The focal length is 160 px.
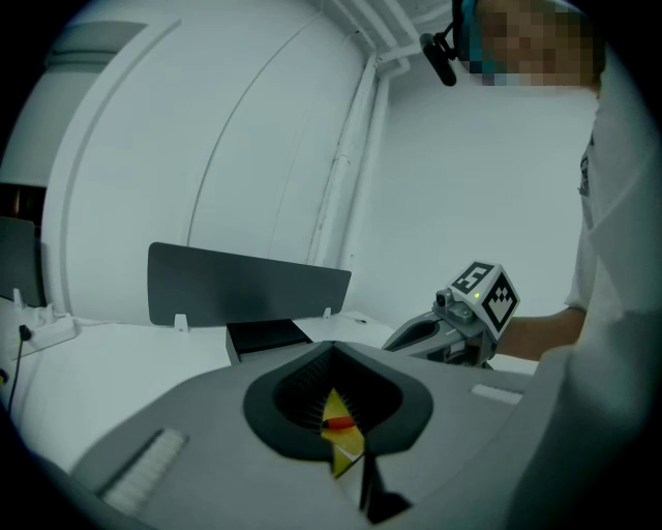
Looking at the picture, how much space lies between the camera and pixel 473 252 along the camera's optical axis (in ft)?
2.005

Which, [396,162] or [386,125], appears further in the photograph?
[386,125]

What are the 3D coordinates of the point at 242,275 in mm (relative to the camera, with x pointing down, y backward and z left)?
(35, -443, 274)

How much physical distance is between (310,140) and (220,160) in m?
0.417

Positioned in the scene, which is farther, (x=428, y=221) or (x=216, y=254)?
(x=428, y=221)

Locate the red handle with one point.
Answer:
(339, 422)

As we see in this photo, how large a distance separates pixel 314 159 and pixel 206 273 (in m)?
0.658

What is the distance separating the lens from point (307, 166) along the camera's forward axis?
643 mm

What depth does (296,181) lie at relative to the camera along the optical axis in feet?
2.057

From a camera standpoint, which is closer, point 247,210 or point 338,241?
point 247,210

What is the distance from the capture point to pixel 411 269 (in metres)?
0.796

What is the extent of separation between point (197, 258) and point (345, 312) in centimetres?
80.2

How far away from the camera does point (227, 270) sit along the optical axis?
40.7 centimetres

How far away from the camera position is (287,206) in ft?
2.060

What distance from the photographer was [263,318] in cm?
52.7

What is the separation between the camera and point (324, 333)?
1.975 ft

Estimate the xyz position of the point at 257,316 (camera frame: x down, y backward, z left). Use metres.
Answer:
(0.184, -0.508, 0.263)

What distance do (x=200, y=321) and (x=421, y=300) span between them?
94.9 centimetres
